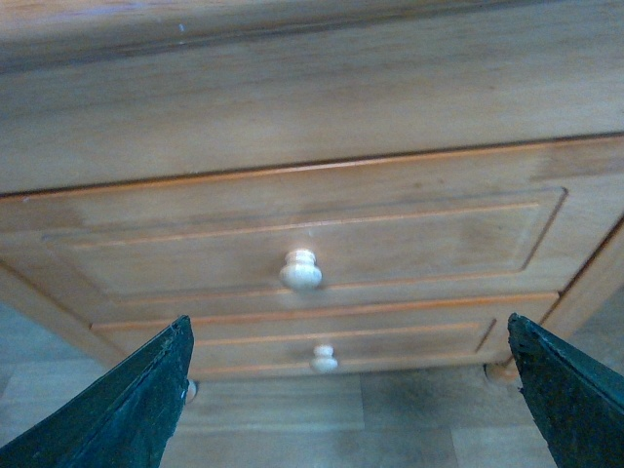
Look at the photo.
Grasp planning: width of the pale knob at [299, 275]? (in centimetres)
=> 2.2 centimetres
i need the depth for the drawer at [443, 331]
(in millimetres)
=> 330 millimetres
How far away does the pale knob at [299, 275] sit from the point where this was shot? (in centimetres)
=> 22.5 centimetres
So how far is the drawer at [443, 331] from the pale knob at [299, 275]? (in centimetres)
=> 16.9 centimetres
